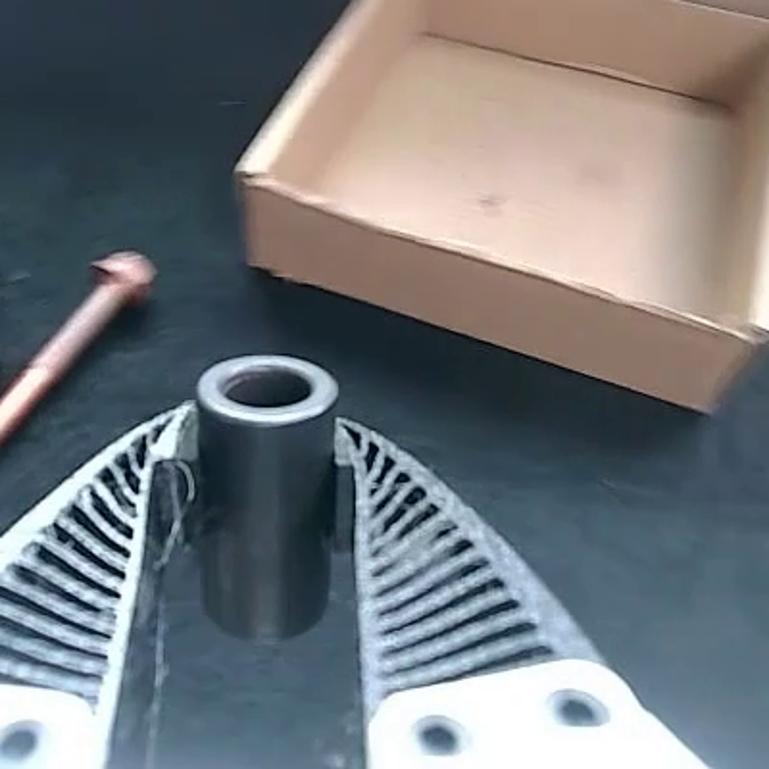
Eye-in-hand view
[INFO] the dark sleeve estimated length: 1.6 inches
[INFO] width (the dark sleeve): 0.8 inches
